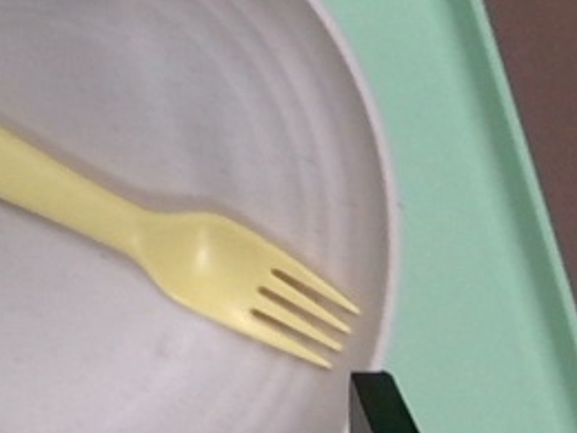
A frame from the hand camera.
1. Between the spot at (143, 41) and the spot at (436, 200), what's the distance?
A: 13.7 cm
B: 20.5 cm
C: 9.1 cm
D: 6.1 cm
C
2. How far into the scene is the spot at (143, 41), counting from the camera?
A: 14.4 cm
B: 21.9 cm
B
3. Tell me the distance from the viewpoint to the spot at (333, 405).
A: 22.2 cm
B: 41.9 cm
A
